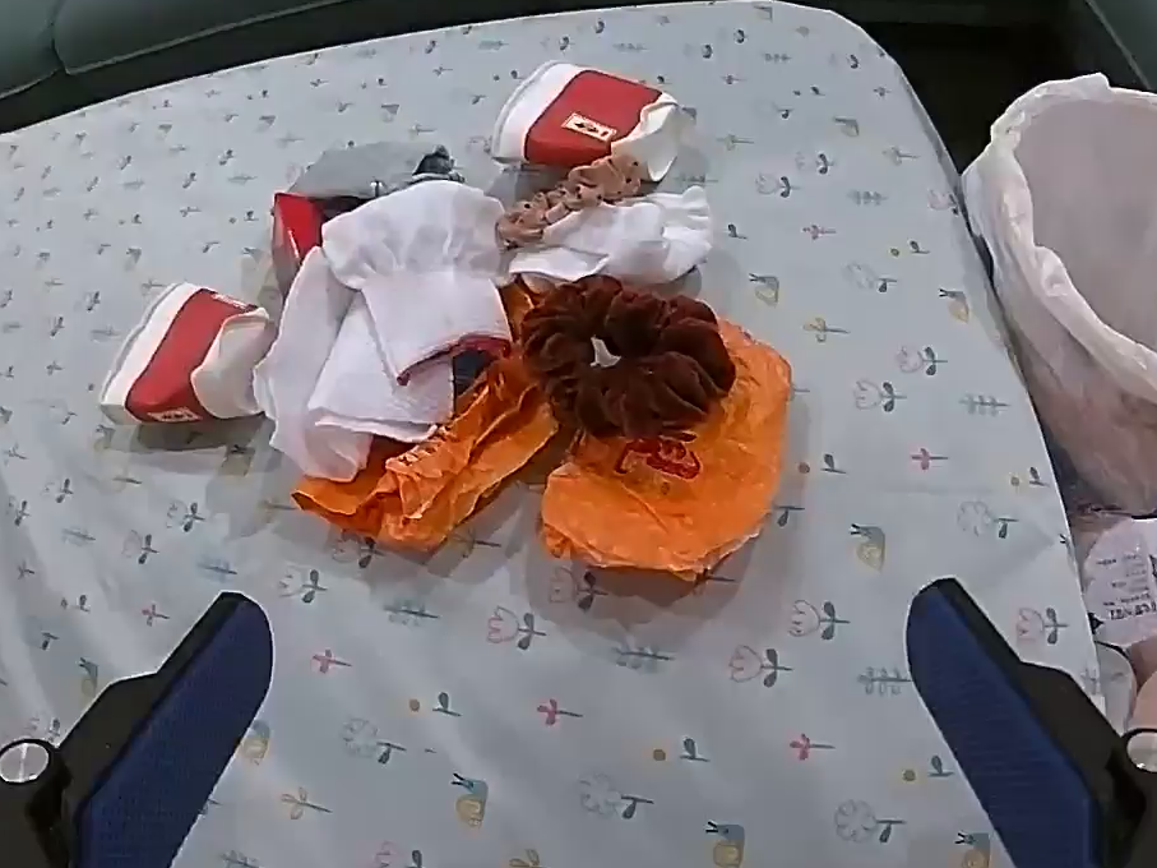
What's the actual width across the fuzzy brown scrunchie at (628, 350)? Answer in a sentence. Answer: For the fuzzy brown scrunchie at (628, 350), the width is 8cm.
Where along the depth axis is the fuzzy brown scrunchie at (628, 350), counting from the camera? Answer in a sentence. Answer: Measured from the camera, the fuzzy brown scrunchie at (628, 350) is 33cm away.
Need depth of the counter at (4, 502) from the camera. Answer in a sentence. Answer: From the lens, the counter at (4, 502) is about 36cm away.
